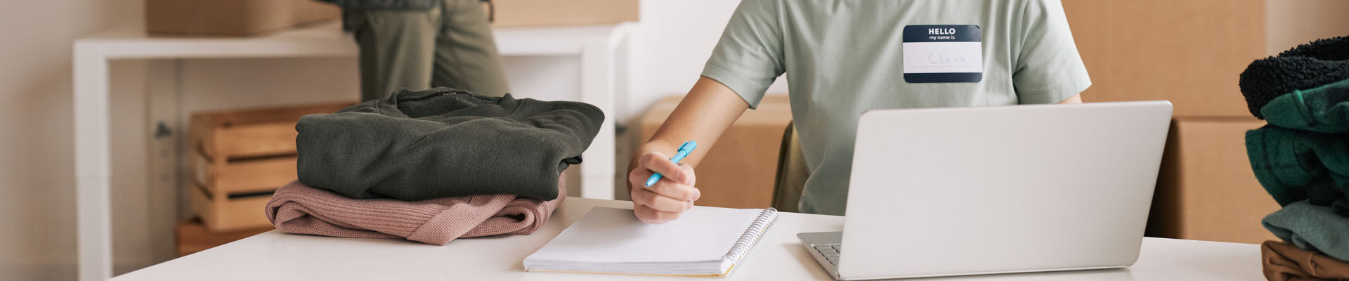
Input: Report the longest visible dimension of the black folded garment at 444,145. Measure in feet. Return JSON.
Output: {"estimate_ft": 1.1}
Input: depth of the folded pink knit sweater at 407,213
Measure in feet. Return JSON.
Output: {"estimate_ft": 4.4}
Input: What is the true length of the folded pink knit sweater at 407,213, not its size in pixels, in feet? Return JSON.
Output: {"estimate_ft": 1.0}
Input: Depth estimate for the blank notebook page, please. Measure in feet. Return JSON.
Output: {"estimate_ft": 4.2}
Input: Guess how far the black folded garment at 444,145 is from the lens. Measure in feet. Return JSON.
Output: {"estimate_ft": 4.5}
